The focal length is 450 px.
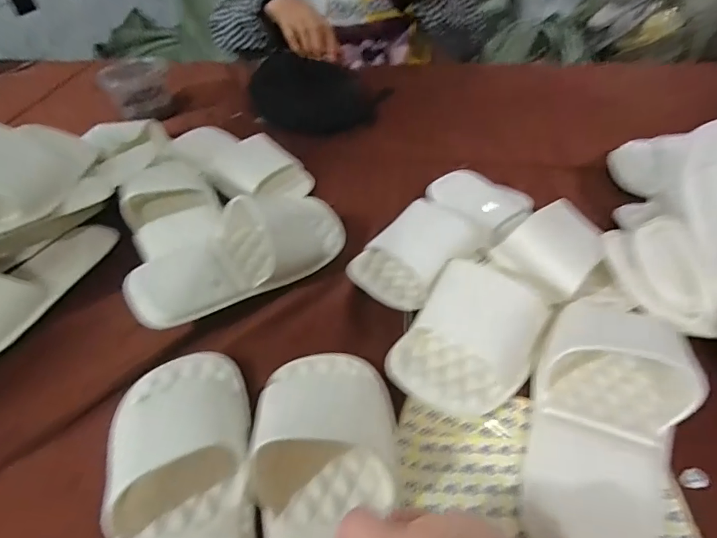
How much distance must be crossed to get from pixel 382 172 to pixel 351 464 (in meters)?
0.40

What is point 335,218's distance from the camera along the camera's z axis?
1.721 ft

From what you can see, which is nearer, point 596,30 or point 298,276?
point 298,276

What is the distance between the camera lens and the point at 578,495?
0.29 meters

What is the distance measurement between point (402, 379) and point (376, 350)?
0.163 ft

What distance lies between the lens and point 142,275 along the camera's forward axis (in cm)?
42.5

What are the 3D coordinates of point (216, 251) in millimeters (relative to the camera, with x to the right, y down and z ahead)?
(-144, -18, 456)

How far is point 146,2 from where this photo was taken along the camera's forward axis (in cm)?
197.1

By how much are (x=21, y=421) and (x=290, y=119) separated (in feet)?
1.82

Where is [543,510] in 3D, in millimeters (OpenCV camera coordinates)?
(121, 157, 292)

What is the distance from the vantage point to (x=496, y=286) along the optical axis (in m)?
0.39

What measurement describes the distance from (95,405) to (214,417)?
119 millimetres

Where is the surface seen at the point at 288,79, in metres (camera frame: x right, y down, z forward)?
(-0.118, -0.323, 0.763)

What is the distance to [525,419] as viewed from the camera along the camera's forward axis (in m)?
0.34

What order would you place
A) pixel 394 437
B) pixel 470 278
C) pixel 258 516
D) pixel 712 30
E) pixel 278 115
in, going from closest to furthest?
1. pixel 258 516
2. pixel 394 437
3. pixel 470 278
4. pixel 278 115
5. pixel 712 30

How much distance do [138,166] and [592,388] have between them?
1.786 ft

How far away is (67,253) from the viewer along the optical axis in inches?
20.57

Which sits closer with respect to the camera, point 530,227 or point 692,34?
point 530,227

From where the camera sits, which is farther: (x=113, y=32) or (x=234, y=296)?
(x=113, y=32)

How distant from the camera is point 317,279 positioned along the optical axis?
466 millimetres

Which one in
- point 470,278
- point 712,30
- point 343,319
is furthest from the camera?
point 712,30

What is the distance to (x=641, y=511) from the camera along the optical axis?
0.923 feet

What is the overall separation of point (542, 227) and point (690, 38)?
193.6cm
